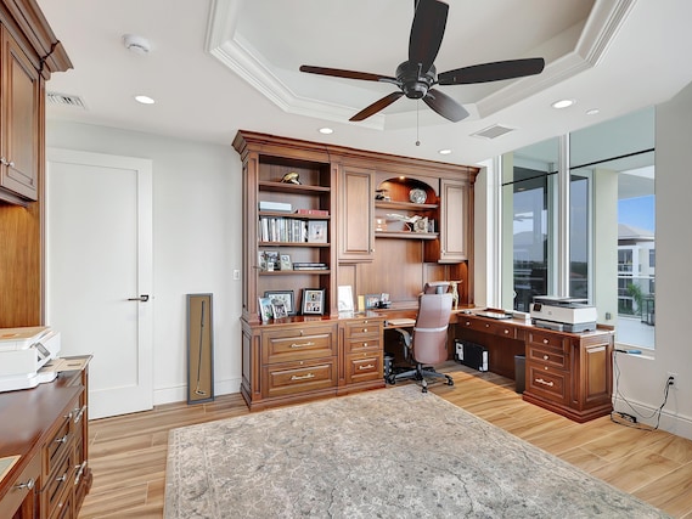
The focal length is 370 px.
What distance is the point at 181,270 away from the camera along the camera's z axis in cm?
371

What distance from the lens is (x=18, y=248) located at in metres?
1.99

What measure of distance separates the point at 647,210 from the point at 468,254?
204 cm

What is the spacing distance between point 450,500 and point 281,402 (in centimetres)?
188

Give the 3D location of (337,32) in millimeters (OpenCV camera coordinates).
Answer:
(-55, -1549, 2507)

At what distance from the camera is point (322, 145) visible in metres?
3.82

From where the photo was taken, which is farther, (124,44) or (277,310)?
(277,310)

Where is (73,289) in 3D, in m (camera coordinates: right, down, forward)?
(-2.37, 0.27, 3.29)

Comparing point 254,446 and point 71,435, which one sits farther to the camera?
point 254,446

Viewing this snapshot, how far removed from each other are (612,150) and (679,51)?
159cm

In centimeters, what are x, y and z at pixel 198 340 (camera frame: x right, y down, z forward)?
(-146, 81, 372)

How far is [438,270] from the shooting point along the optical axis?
16.6ft

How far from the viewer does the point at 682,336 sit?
9.17ft

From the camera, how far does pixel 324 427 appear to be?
3.02 meters

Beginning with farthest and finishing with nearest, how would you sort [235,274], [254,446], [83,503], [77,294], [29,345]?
[235,274] > [77,294] > [254,446] > [83,503] > [29,345]

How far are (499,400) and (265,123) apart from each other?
345 centimetres

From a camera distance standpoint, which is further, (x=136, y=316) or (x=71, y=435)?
(x=136, y=316)

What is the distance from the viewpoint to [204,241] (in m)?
3.80

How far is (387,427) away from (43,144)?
301cm

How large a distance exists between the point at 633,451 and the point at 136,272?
432 cm

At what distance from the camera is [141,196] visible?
11.4ft

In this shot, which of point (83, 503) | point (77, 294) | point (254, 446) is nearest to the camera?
point (83, 503)

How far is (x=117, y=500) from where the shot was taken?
2.20 meters
